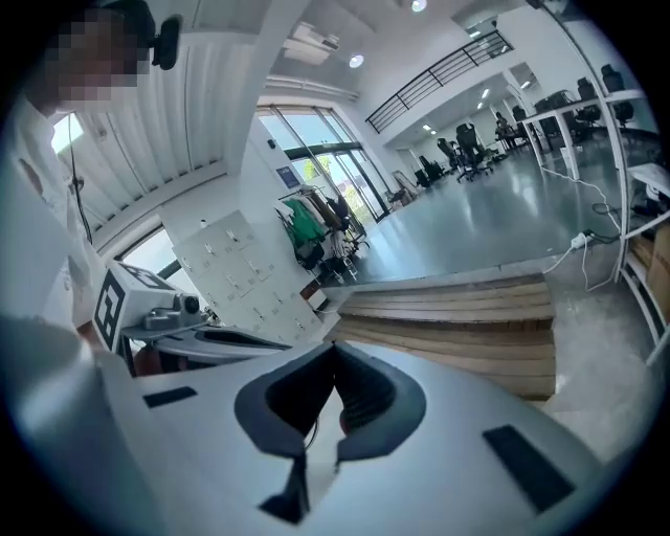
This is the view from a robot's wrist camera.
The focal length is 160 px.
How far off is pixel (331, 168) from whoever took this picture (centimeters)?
About 394.1 centimeters
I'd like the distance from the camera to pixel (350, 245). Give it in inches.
About 107.6 inches
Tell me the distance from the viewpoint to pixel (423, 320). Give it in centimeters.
About 98.8 centimeters
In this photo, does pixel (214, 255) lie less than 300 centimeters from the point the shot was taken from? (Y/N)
Y
